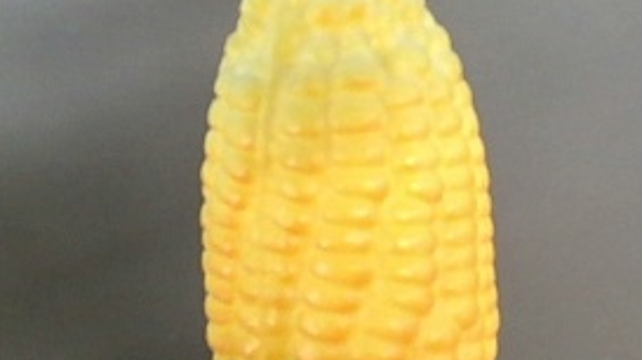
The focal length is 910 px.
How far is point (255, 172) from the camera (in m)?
0.114
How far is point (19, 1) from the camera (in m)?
0.386
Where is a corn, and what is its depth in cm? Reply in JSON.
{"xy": [344, 175], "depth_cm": 11.1}
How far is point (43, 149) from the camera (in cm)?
40.2
